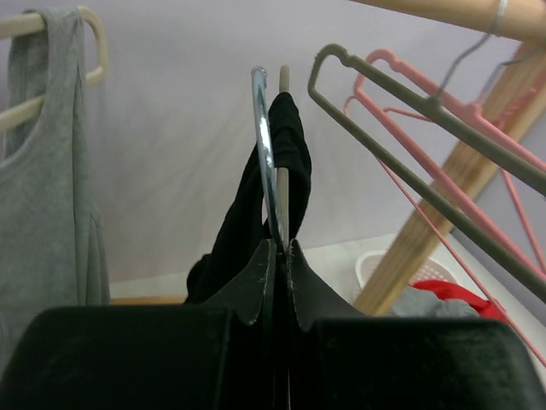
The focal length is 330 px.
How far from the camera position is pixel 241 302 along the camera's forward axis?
0.261 feet

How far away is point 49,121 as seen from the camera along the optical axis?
0.260 meters

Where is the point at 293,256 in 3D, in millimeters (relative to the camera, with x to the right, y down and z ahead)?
(6, 18, 119)

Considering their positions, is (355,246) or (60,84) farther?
(355,246)

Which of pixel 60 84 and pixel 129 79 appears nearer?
pixel 60 84

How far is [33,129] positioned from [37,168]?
31mm

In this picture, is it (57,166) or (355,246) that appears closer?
(57,166)

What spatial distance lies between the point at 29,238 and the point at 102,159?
0.220 meters

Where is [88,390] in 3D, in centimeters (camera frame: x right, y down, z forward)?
(-1.7, 1.6, 2.9)

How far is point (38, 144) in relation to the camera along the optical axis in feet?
0.835

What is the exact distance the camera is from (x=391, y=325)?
0.032m

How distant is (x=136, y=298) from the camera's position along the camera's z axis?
0.605 metres

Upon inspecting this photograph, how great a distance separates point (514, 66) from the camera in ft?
0.914

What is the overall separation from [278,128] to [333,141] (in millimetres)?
441

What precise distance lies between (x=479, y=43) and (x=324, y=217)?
0.429m

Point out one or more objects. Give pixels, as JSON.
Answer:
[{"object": "pink hanger", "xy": [429, 169]}, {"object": "empty taupe hanger", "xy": [389, 160]}]

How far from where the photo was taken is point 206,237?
0.648 m

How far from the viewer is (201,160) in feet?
1.721
